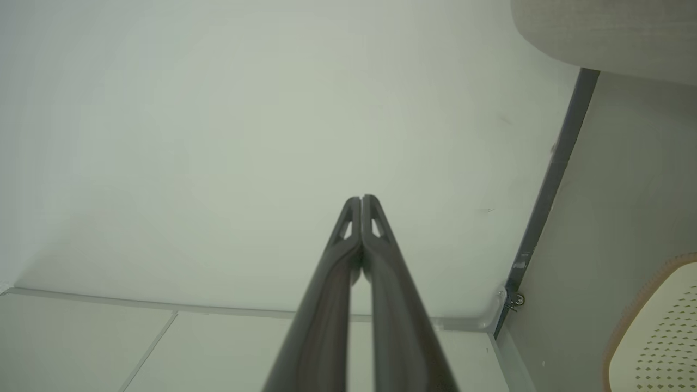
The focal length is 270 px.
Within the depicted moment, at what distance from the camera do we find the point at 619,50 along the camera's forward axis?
0.942 ft

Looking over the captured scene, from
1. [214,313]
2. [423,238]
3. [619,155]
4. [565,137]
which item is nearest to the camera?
[619,155]

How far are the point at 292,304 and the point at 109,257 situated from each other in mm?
720

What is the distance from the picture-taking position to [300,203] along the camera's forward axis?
0.83 meters

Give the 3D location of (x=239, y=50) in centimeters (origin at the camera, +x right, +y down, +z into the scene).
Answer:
(-25.1, -38.5, 61.5)

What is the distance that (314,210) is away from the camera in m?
0.85

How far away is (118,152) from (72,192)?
0.27 m

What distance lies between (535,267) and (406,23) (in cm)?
81.9

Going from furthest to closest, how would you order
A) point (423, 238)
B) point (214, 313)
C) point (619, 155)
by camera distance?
1. point (214, 313)
2. point (423, 238)
3. point (619, 155)

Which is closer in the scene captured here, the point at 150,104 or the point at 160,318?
the point at 150,104

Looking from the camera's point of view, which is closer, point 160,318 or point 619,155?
point 619,155

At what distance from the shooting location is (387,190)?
0.80 m

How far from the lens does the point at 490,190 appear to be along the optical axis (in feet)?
2.58

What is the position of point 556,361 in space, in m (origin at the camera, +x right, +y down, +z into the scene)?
(0.611, 0.426, 0.765)

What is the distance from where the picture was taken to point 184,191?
83.1 centimetres

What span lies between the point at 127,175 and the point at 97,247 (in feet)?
1.29

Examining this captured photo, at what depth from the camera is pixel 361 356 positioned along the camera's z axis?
0.91 meters

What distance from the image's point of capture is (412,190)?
2.616 ft

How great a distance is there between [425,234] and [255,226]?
21.93 inches

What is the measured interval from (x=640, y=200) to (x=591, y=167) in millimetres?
152

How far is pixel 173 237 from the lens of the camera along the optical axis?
0.93m

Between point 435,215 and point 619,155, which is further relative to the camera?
point 435,215

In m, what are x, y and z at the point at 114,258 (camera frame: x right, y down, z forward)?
(-0.893, 0.161, 1.004)
